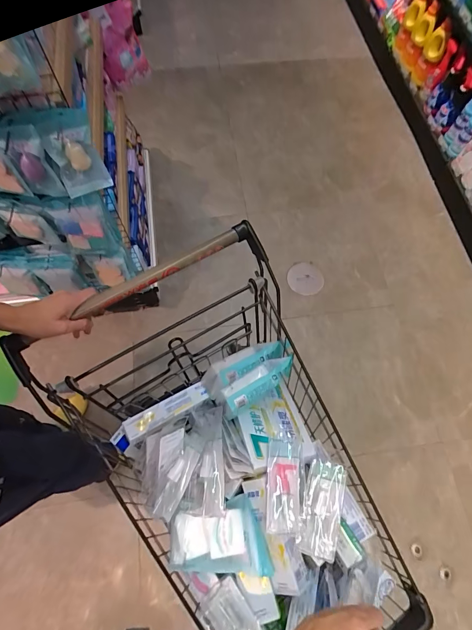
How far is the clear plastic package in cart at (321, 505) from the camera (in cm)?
57.8
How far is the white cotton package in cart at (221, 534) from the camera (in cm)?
58.8
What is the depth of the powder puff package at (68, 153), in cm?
71.1
